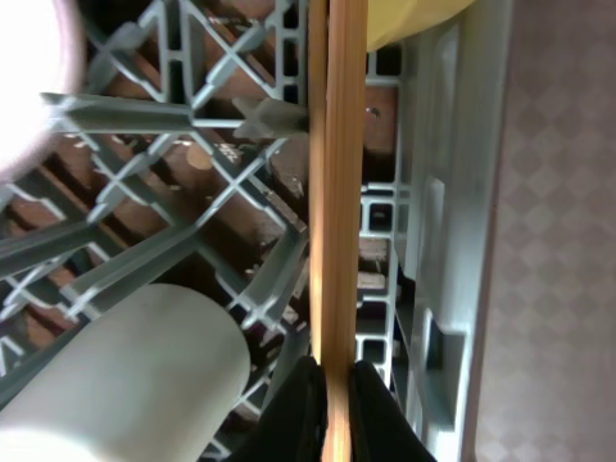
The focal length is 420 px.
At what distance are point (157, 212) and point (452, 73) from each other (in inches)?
6.25

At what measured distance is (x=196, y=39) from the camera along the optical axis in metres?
0.18

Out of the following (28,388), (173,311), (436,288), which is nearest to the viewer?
(436,288)

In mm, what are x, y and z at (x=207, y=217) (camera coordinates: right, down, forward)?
(-46, -6, 197)

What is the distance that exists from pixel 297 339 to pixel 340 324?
0.12 metres

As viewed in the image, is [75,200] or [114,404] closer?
[114,404]

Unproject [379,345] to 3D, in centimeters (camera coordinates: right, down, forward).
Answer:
(3.6, 5.7, 20.6)

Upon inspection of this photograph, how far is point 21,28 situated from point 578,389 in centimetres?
28.4

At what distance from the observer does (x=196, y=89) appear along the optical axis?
0.19m

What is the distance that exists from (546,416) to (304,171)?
184 millimetres

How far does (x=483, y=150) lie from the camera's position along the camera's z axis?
9.4cm

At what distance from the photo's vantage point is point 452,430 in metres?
0.12

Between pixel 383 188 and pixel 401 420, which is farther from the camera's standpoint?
pixel 383 188

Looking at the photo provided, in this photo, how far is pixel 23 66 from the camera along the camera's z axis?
5.35 inches

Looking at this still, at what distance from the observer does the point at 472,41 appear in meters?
0.09

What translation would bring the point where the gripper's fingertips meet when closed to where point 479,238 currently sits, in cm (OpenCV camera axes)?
(3.7, -3.2, 0.6)

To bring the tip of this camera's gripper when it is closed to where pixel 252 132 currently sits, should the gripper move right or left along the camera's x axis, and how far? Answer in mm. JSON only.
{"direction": "left", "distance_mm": 21}

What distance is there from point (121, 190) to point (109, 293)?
0.268 feet

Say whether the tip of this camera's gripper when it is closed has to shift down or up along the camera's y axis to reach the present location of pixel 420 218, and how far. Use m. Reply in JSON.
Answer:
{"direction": "up", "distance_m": 0.038}

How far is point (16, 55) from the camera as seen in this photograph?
0.441 ft

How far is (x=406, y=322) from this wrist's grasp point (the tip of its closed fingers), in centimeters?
9.6

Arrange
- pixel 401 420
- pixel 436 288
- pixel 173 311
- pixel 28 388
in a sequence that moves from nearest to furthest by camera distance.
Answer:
pixel 401 420, pixel 436 288, pixel 28 388, pixel 173 311

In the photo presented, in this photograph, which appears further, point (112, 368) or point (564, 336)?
point (564, 336)

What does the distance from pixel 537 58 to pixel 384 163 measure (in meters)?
0.08

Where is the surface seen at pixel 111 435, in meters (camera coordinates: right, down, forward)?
(-0.057, 0.060, 0.125)

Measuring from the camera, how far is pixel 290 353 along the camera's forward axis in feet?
0.63

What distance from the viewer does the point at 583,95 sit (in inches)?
6.96
